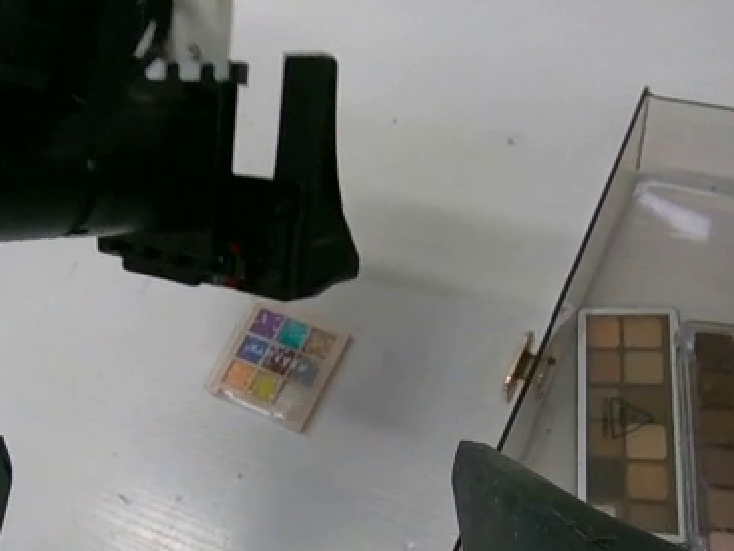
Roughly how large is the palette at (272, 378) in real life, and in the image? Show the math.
Real size ≈ 6.7 cm
Opposite edges: (257, 412), (300, 318)
Size in pixels = √((300 - 257)² + (412 - 318)²) = 103 px
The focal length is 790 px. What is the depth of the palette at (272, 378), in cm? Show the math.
Depth = focal length · real size / size in pixels = 790 · 6.7 / 103 = 51.4 cm
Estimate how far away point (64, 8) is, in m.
0.23
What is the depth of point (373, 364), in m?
0.48
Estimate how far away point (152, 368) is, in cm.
52.1
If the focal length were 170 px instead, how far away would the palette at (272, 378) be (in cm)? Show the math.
Depth = focal length · real size / size in pixels = 170 · 6.7 / 103 = 11.1 cm
